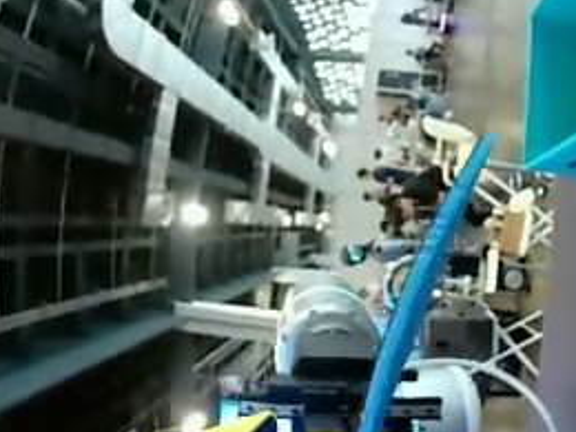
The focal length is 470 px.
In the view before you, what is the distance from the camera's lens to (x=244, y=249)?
805.9 cm

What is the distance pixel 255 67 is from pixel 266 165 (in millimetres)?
1754

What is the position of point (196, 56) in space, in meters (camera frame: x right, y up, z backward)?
(-1.629, 2.530, -7.237)

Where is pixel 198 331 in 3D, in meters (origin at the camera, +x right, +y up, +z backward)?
(-1.467, -1.717, -7.070)

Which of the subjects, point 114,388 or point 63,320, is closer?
point 63,320

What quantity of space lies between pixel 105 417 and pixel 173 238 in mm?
2953

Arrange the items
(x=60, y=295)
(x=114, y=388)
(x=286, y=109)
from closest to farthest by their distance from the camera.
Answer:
(x=60, y=295)
(x=114, y=388)
(x=286, y=109)

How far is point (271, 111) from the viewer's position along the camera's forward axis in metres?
8.171

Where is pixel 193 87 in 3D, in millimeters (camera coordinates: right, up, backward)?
(-1533, 1924, -6919)

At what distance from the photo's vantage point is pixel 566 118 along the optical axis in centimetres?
65.6

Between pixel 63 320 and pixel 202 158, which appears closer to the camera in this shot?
pixel 63 320

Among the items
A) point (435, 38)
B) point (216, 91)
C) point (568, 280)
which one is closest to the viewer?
point (568, 280)

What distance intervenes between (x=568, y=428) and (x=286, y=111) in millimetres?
7820

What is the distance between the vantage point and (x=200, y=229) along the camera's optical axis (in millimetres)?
7675

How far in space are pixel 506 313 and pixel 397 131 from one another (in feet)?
14.698

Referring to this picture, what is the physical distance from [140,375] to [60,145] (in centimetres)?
343.0

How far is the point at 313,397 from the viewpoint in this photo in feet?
0.916

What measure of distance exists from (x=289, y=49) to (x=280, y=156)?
1905mm

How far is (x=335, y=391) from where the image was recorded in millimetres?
280

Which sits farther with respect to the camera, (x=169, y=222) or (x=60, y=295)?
(x=169, y=222)

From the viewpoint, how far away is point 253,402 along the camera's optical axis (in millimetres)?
286

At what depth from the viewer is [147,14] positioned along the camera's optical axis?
592.1 centimetres

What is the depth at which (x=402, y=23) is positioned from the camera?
22.187 feet
